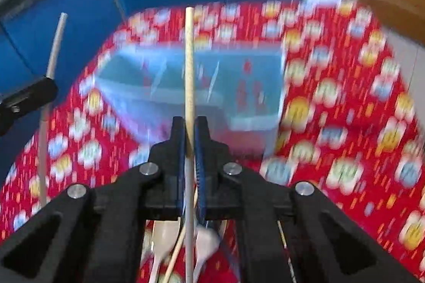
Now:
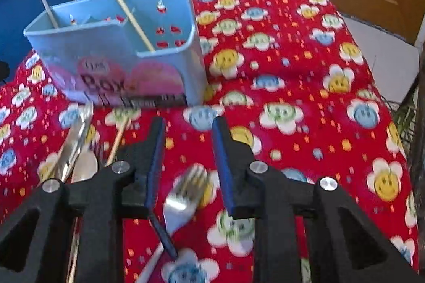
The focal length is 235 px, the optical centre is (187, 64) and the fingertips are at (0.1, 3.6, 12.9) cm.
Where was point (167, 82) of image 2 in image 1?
[251, 143]
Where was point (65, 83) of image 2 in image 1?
[139, 129]
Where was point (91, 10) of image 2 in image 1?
[168, 61]
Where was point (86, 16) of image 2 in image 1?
[161, 65]
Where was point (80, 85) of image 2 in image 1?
[156, 133]
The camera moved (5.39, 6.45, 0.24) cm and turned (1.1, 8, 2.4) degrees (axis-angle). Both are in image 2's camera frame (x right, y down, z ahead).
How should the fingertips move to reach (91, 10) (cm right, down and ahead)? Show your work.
Match in image 1: (168, 61)
Lens distortion: too large to triangulate
Depth ≈ 25.0 cm
Right of the camera ≈ -11.1 cm
Down from the camera ≈ -6.2 cm
From the fingertips = (right, down, depth) - fingertips = (-11.1, -6.2, 25.0) - (0.1, 3.6, 12.9) = (-11.2, -9.8, 12.1) cm
Would closing now pinch that exact spot? no
